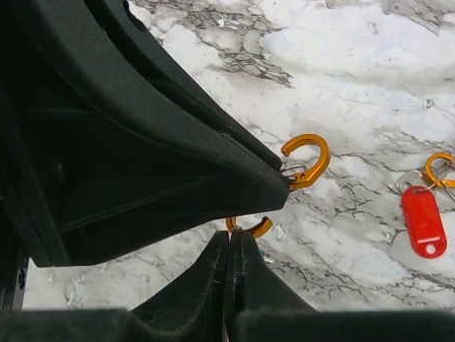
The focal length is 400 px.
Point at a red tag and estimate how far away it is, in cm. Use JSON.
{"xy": [421, 210], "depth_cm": 26.3}
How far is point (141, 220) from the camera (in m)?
0.137
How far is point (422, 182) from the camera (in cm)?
27.2
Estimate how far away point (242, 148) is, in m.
0.130
